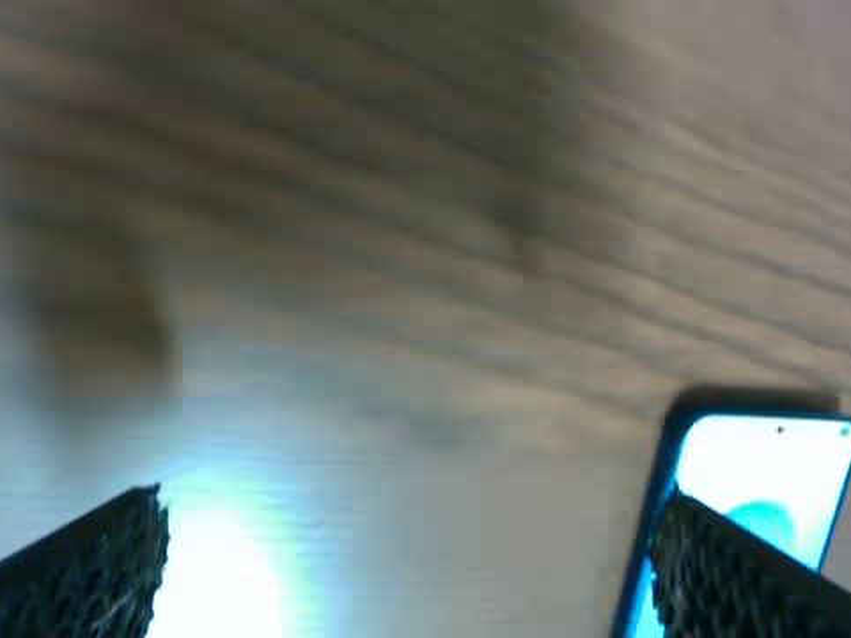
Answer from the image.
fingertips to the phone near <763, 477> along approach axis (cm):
6
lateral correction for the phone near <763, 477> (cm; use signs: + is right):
10
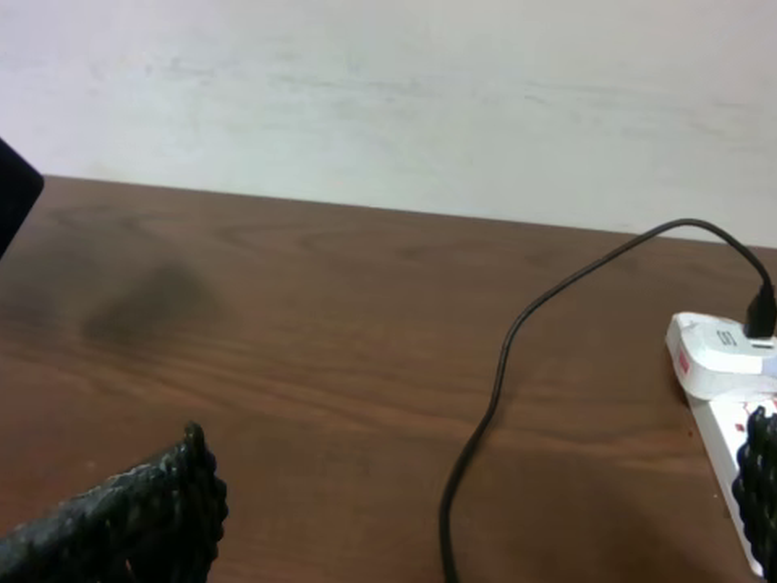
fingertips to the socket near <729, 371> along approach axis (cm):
20
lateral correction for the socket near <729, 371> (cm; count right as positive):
16
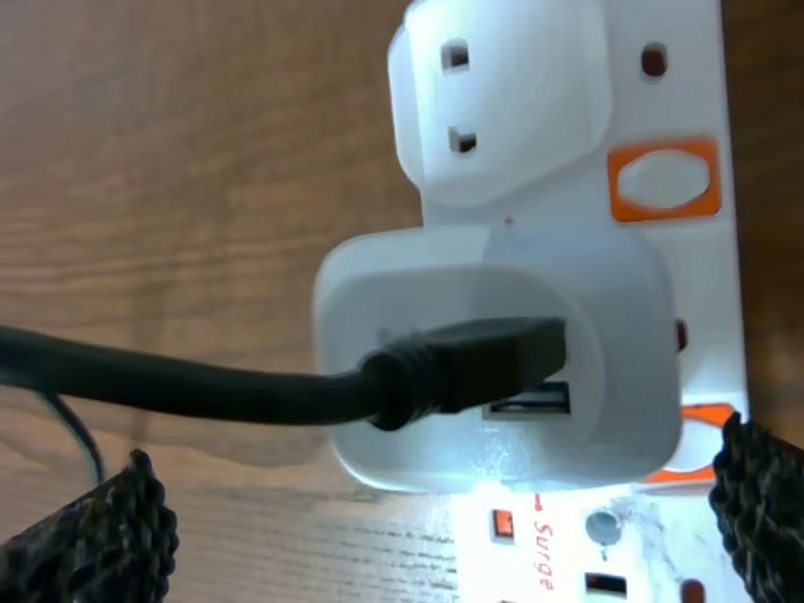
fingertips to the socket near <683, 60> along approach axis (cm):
4
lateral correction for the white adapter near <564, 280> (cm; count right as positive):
2
